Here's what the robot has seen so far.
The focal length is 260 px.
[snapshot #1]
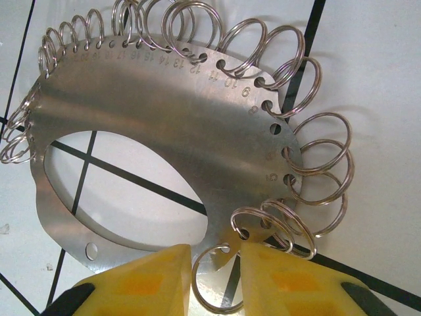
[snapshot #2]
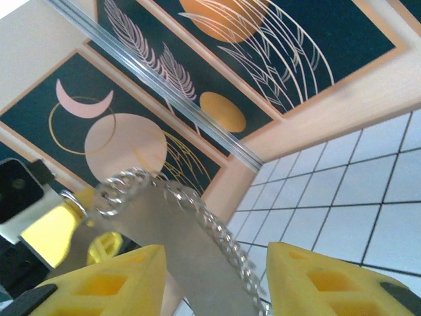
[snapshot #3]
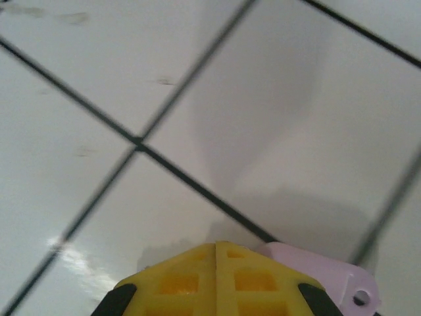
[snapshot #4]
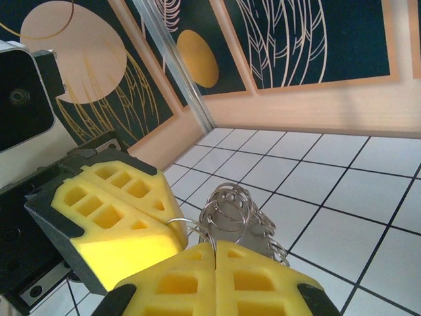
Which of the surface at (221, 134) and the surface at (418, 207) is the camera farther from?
surface at (221, 134)
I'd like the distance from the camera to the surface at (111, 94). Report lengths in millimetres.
749
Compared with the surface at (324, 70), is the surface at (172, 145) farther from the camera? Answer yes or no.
yes
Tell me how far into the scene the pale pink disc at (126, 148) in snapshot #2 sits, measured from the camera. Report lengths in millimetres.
829
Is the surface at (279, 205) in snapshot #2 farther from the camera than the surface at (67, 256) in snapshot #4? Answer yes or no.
yes
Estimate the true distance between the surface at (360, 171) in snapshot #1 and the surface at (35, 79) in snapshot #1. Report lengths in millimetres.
202
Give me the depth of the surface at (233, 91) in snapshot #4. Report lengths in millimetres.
760
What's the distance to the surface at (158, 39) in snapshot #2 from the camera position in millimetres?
739
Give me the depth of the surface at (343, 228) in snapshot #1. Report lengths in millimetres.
85
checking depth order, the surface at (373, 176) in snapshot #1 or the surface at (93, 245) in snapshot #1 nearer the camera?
surface at (373, 176) in snapshot #1
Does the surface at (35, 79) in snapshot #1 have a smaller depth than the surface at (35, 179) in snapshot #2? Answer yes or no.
yes
